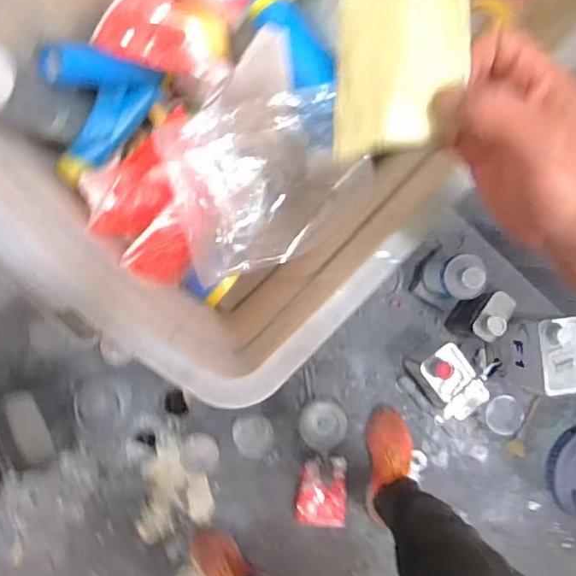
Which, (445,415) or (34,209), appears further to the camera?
(445,415)

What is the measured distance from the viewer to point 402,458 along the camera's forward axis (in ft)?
4.702

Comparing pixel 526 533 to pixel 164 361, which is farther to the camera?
pixel 526 533

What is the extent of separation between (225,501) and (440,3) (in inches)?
53.41

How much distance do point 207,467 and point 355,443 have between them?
1.269 feet

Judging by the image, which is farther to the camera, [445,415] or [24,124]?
[445,415]

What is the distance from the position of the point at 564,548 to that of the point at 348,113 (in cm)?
159.7

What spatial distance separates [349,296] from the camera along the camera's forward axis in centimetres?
43.9

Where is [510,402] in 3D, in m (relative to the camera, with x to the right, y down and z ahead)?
(0.550, 0.285, 1.396)

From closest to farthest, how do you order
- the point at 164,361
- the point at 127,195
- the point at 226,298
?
the point at 164,361
the point at 127,195
the point at 226,298

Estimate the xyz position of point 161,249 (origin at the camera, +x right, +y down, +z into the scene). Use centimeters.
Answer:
(-13.1, -4.0, 55.1)

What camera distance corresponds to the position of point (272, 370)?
427 mm

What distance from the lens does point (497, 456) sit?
1.519m

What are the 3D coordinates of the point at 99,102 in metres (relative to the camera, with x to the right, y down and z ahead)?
(-0.231, -0.227, 0.651)

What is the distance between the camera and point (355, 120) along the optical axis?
338 mm

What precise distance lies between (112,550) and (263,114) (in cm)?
130.9

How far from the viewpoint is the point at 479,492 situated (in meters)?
1.498

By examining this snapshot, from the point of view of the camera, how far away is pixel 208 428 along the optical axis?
4.600ft

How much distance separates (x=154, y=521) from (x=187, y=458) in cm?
23.5

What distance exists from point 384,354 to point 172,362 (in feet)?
3.607

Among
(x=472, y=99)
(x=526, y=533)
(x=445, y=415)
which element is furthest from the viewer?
(x=526, y=533)

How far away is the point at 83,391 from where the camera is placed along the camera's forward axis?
4.287ft

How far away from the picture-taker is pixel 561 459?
4.816 feet
